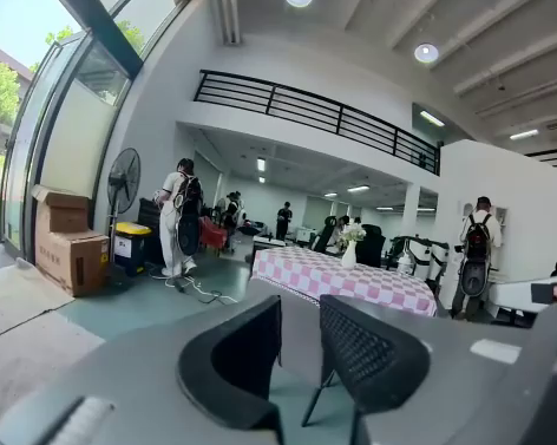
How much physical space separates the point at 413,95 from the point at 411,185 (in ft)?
8.328

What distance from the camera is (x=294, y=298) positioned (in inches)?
21.03

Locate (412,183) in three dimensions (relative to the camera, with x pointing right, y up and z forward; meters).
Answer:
(3.085, 0.885, 3.362)

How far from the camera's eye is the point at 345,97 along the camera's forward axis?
3.288m

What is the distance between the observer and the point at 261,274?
1286 millimetres

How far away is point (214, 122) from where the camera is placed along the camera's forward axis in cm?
296.3

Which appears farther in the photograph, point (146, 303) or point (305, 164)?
point (305, 164)

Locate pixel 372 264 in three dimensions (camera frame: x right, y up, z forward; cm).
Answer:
(146.8, -69.6, 254.4)

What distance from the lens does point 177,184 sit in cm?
192.6

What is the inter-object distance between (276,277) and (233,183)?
19.622 ft

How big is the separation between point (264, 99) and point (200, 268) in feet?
11.210

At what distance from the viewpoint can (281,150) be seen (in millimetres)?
4035

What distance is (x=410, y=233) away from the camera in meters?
3.378

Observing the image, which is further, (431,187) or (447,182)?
(431,187)

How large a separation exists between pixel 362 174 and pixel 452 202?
89.75 inches

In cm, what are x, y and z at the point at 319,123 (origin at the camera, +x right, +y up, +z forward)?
(81.7, 208.5, 332.6)

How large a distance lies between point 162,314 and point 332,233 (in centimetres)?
211.4

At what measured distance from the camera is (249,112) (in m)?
3.000

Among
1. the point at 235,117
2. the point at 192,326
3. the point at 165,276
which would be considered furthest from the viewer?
the point at 235,117

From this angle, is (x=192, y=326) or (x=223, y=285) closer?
(x=192, y=326)

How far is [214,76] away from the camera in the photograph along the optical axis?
3086mm

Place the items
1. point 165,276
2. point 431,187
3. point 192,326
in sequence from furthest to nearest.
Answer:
point 431,187, point 165,276, point 192,326

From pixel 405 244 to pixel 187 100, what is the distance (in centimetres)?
516.8
